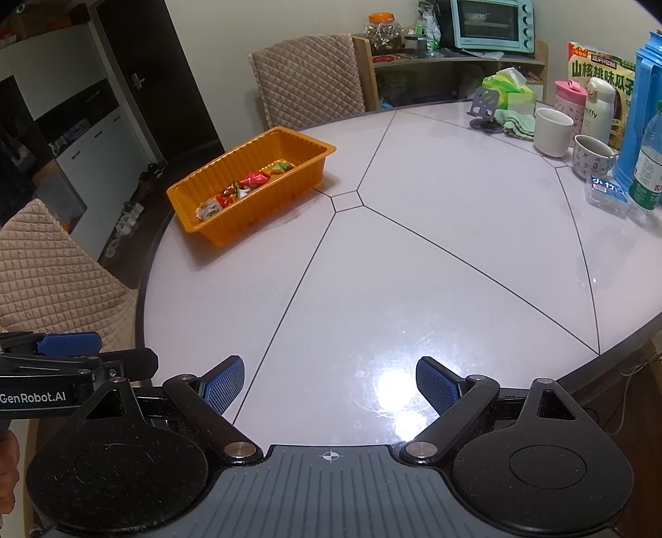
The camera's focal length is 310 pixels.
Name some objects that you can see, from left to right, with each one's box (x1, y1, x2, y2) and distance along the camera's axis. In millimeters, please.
orange plastic basket: [167, 127, 336, 245]; 540 mm
wrapped candy: [238, 171, 270, 188]; 530 mm
beige quilted chair: [249, 34, 365, 130]; 1098 mm
wrapped candy: [262, 159, 294, 175]; 581 mm
white mug: [534, 108, 574, 158]; 433 mm

